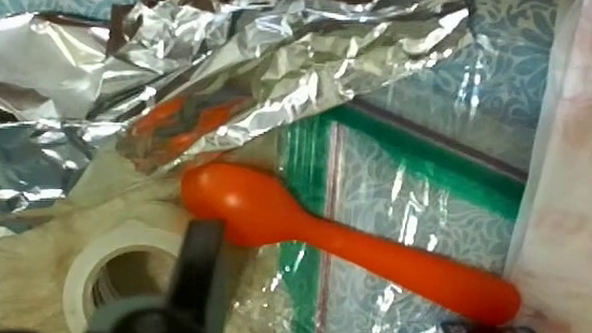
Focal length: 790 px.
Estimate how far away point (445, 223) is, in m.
0.353
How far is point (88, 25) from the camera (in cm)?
32.0
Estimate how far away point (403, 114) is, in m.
0.344
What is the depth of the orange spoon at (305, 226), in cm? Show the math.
Actual size ≈ 15.7 cm
Opposite edges: (181, 185), (520, 298)
Size in the image = √((520 - 181)² + (298 - 185)²) = 357 px
Depth = focal length · actual size / size in the image = 790 · 15.7 / 357 = 34.7 cm
